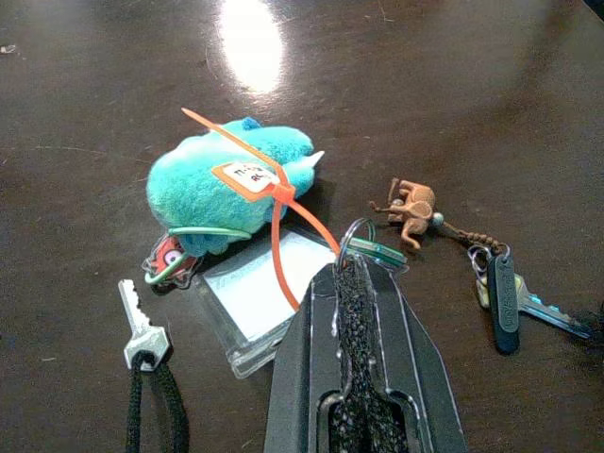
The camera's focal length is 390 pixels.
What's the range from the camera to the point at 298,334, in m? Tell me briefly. Close to 0.081 metres.
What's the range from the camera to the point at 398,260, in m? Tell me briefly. Close to 0.117 metres.
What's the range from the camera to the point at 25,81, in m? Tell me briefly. Close to 0.318 metres.
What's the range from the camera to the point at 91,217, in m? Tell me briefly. Close to 0.234 metres.
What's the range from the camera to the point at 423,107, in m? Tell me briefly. Close to 0.255 metres.
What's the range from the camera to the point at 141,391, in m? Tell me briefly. Close to 0.177 metres.
